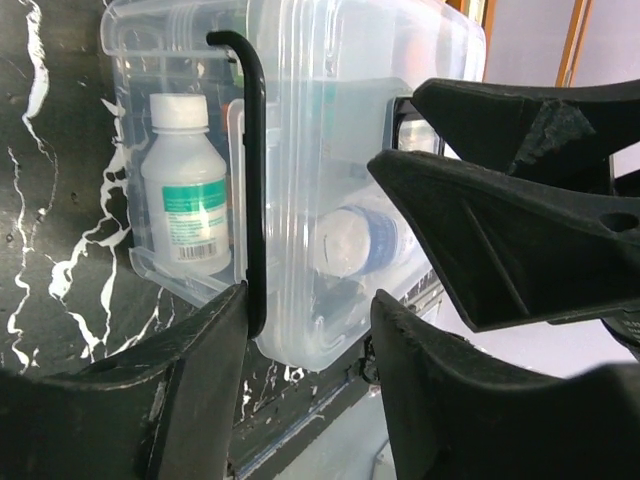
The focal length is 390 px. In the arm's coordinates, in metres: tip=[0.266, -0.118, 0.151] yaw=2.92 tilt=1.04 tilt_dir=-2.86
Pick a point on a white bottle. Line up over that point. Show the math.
White bottle: pixel (183, 169)
Where the gripper would land: (290, 286)
Offset right in the image: about 0.022 m (as if seen from straight overhead; perspective puts the point's pixel left of the landing spot)
Offset up in the image: about 0.029 m
Image right, in the arm's axes = (cos(yaw), sin(yaw)) = (cos(2.92), sin(2.92)) = (-0.976, 0.220)
Image up, in the arm's axes = (-sin(yaw), cos(yaw)) = (-0.220, -0.976)
Move = offset right * image right + offset up * image up = 0.022 * (-0.976, 0.220) + 0.029 * (-0.220, -0.976) = (-0.028, -0.023) m
Target = tip + move = (0.266, -0.118) + (-0.028, -0.023) = (0.238, -0.141) m
Length of the move = sqrt((-0.028)^2 + (-0.023)^2) = 0.036 m
Lined up before the move (within 0.02 m)? 0.036 >= 0.02, so no
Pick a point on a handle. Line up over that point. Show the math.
Handle: pixel (254, 142)
Where the gripper would land: (290, 286)
Offset right in the image: about -0.010 m
Offset up in the image: about 0.056 m
Image right, in the arm's axes = (cos(yaw), sin(yaw)) = (cos(2.92), sin(2.92)) = (-0.976, 0.220)
Image up, in the arm's axes = (-sin(yaw), cos(yaw)) = (-0.220, -0.976)
Move = offset right * image right + offset up * image up = -0.010 * (-0.976, 0.220) + 0.056 * (-0.220, -0.976) = (-0.003, -0.057) m
Target = tip + move = (0.266, -0.118) + (-0.003, -0.057) = (0.263, -0.175) m
Length of the move = sqrt((-0.003)^2 + (-0.057)^2) = 0.057 m
Lined up before the move (within 0.02 m)? 0.057 >= 0.02, so no
